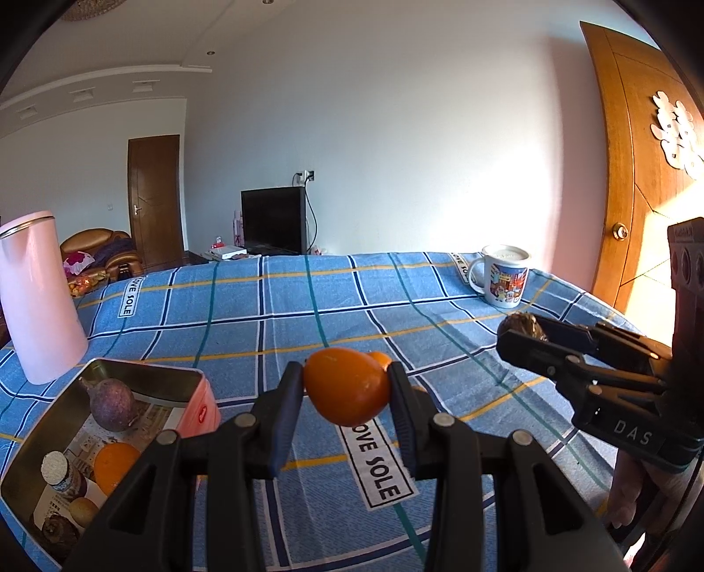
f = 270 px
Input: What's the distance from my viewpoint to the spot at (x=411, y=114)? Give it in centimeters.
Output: It's about 109.1cm away.
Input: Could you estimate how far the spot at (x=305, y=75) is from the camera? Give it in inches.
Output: It's about 55.1in away.
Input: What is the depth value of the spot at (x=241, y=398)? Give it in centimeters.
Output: Its depth is about 22.5cm.
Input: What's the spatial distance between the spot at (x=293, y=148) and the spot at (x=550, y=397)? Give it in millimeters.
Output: About 2004mm apart.
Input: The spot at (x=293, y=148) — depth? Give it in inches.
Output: Looks like 66.8in.
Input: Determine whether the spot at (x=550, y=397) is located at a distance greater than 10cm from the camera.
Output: yes
